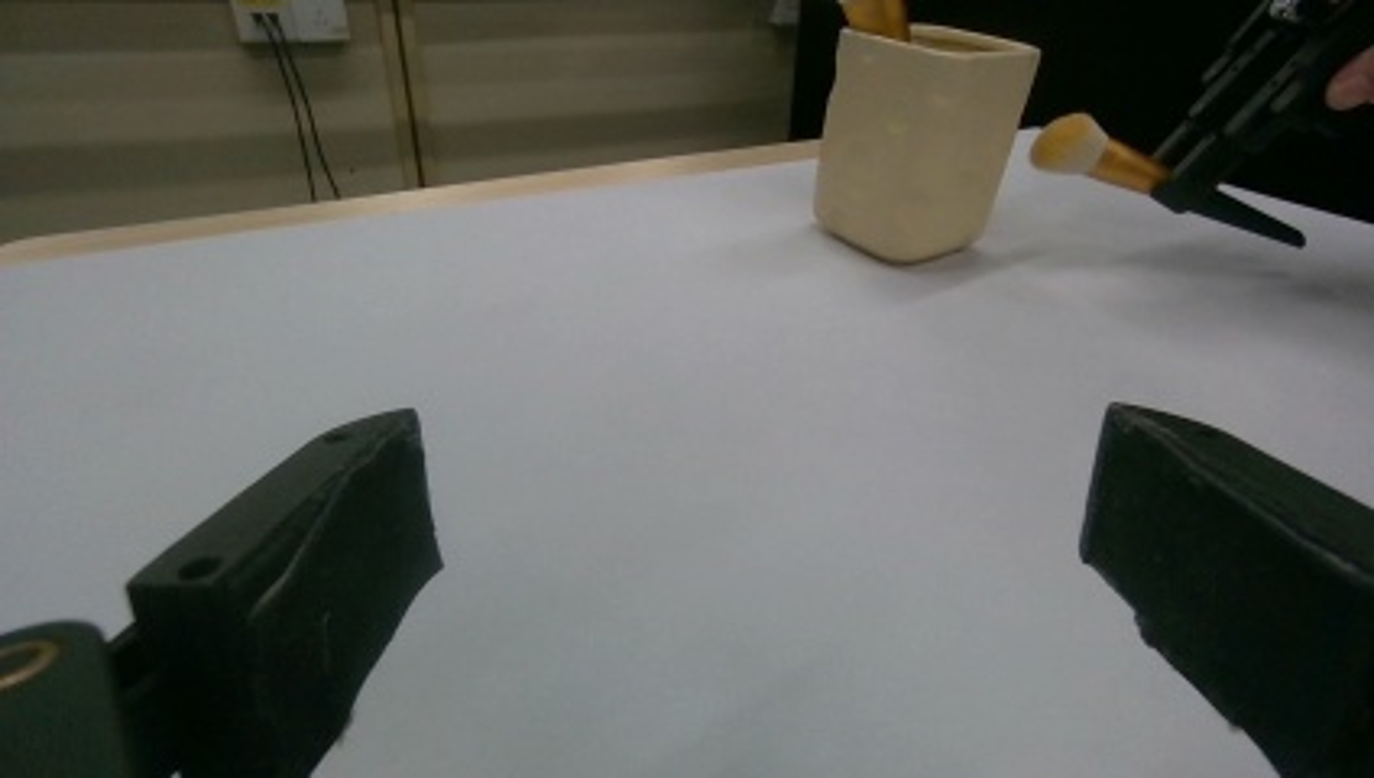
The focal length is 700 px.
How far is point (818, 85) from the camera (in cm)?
141.8
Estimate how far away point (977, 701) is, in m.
0.174
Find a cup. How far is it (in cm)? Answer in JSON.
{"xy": [928, 95], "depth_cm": 33.1}
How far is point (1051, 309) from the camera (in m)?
0.355
